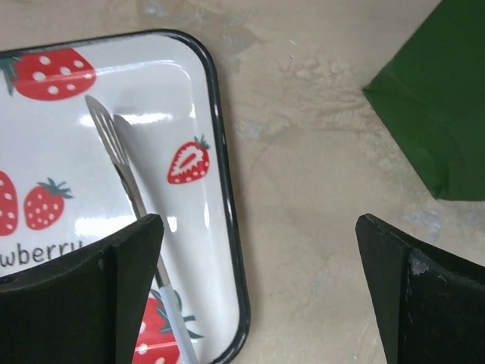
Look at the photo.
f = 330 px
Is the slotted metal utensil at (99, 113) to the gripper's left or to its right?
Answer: Left
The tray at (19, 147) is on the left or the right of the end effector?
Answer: Left
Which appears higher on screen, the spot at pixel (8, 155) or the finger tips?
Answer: The spot at pixel (8, 155)
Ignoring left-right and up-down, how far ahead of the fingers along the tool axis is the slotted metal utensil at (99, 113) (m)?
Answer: About 0.123 meters
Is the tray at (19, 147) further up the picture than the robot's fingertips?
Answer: Yes
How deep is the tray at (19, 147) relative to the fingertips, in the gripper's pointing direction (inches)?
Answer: About 4.2 inches
